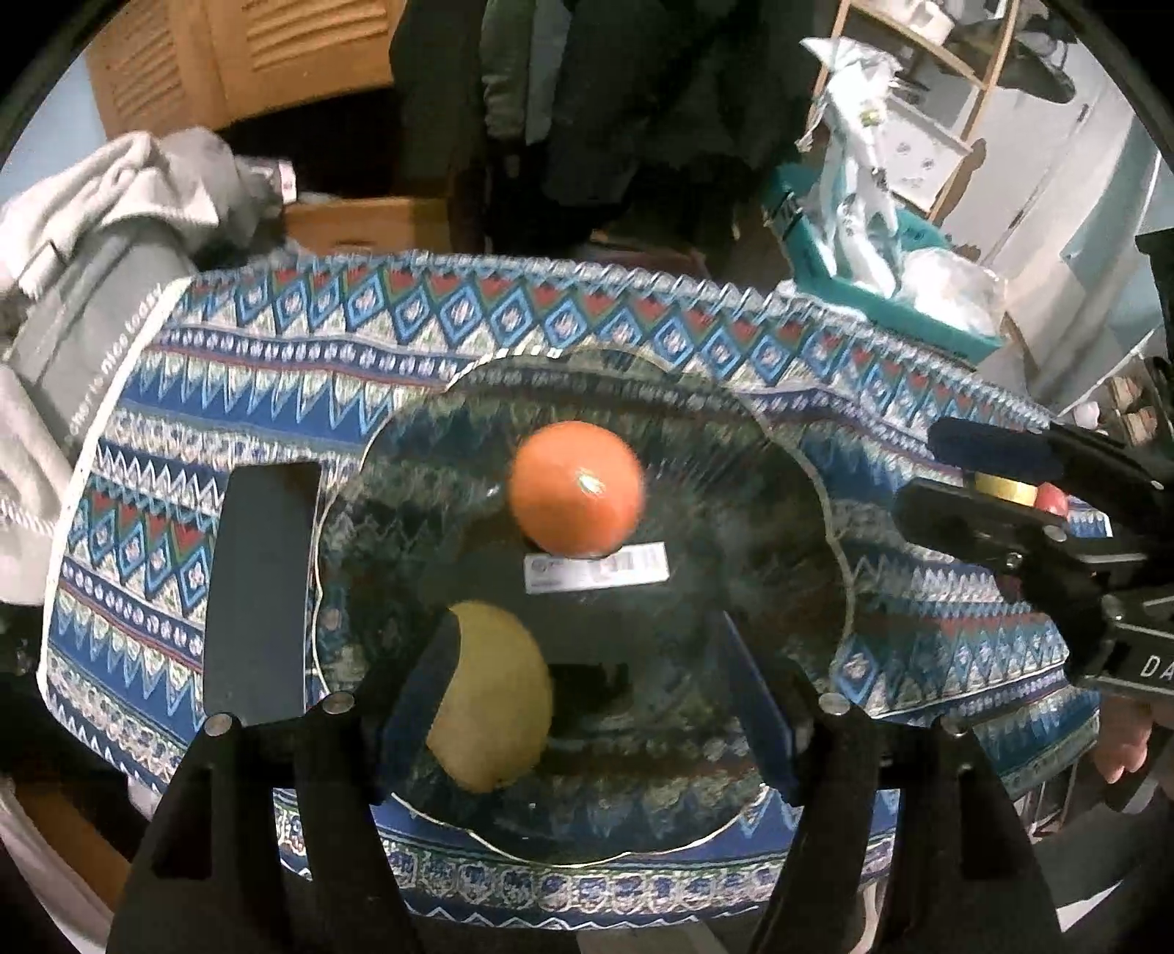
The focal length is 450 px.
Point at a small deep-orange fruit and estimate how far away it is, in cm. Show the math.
Position in the image: (577, 481)
Opposite edges: (575, 421), (575, 557)
Apparent span = 557 − 421 = 136 px
True span ≈ 6.0 cm
Depth = focal length × true span / apparent span = 450 × 6.0 / 136 = 19.9 cm
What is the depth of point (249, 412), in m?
0.24
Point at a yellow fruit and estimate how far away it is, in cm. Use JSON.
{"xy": [491, 723], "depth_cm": 14.7}
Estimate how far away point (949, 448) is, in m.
0.13
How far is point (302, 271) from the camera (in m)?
0.27
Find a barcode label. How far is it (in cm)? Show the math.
Position in the image: (637, 564)
Opposite edges: (524, 575), (667, 562)
Apparent span = √((667 − 524)² + (575 − 562)²) = 144 px
True span ≈ 7.6 cm
Depth = focal length × true span / apparent span = 450 × 7.6 / 144 = 23.8 cm
